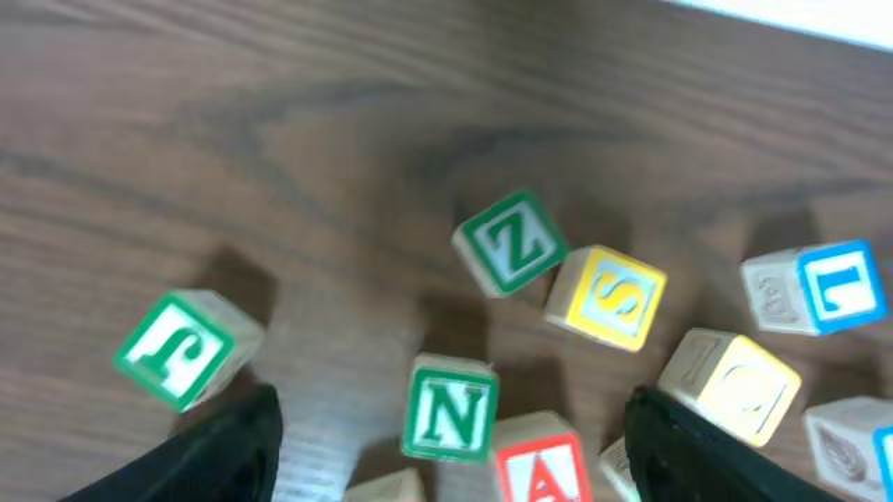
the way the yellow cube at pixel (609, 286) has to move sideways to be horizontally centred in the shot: left.
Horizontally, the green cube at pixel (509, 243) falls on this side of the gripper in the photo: right
